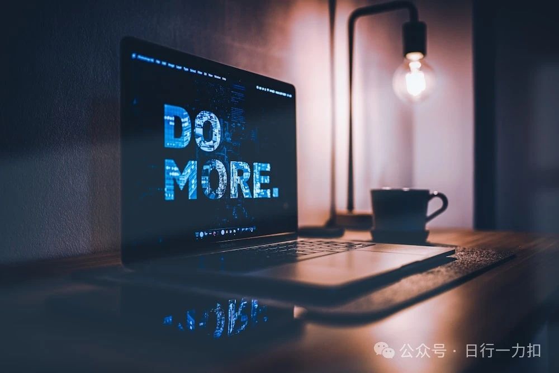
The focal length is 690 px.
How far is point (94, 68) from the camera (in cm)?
85.5
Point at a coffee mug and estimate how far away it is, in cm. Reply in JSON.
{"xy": [403, 208], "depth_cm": 103.9}
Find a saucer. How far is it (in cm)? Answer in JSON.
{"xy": [400, 236], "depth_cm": 103.2}
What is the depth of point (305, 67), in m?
1.310
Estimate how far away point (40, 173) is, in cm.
80.0
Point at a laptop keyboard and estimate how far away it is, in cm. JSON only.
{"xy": [272, 255], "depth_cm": 74.9}
